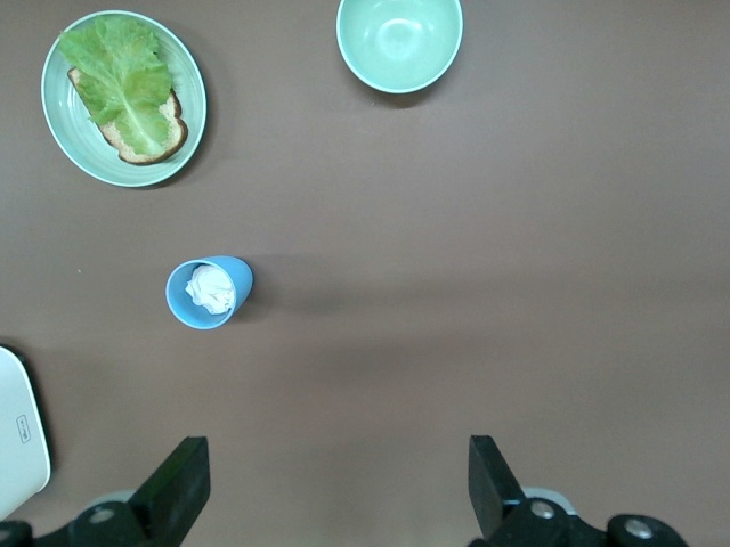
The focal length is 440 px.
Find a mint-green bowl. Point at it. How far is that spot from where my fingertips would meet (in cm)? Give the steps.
Where the fingertips would meet: pixel (340, 445), depth: about 16.4 cm
Mint-green bowl: pixel (398, 40), depth: about 51.0 cm
Forward = object depth - fingertip depth = 51.0 - 16.4 = 34.6 cm
Right of the fingertips: about 4.5 cm
Down from the fingertips: about -33.9 cm
Total distance = sqrt(forward^2 + right^2 + down^2) = sqrt(34.6^2 + 4.5^2 + (-33.9)^2) = 48.6 cm
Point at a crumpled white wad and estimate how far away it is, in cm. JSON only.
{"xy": [209, 293], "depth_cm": 53.3}
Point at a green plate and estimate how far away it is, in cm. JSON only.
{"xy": [74, 137], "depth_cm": 54.4}
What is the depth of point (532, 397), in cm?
60.3
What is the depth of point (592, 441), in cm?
61.3
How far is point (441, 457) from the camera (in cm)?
62.6
